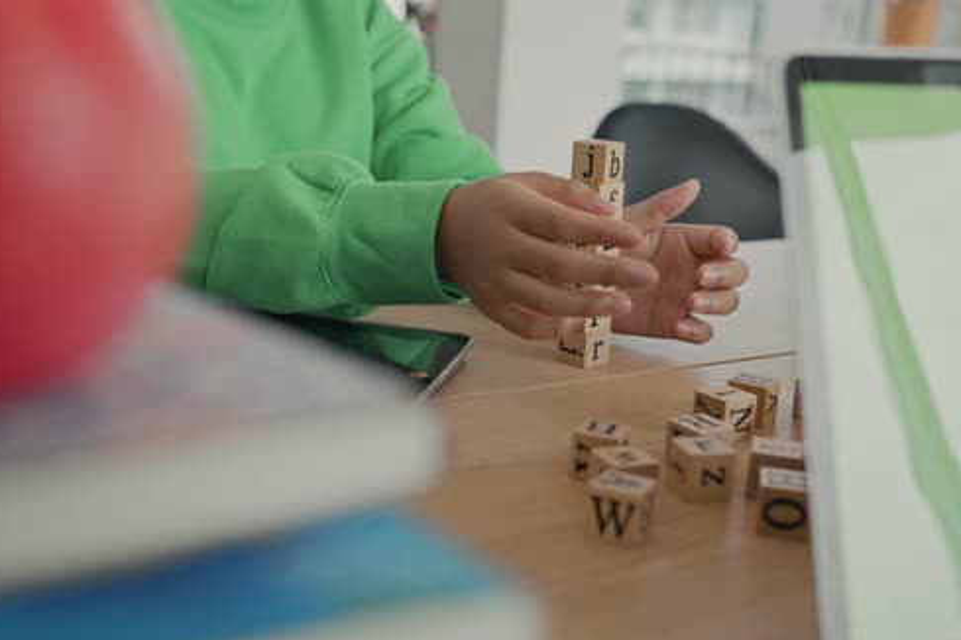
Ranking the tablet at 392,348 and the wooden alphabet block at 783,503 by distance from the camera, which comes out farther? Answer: the tablet
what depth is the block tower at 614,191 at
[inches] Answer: 44.7 in
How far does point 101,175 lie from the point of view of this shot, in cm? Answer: 54.1 cm
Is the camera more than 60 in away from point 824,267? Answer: no
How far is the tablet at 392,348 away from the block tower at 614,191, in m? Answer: 0.184 m
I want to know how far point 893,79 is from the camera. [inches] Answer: 30.6 in
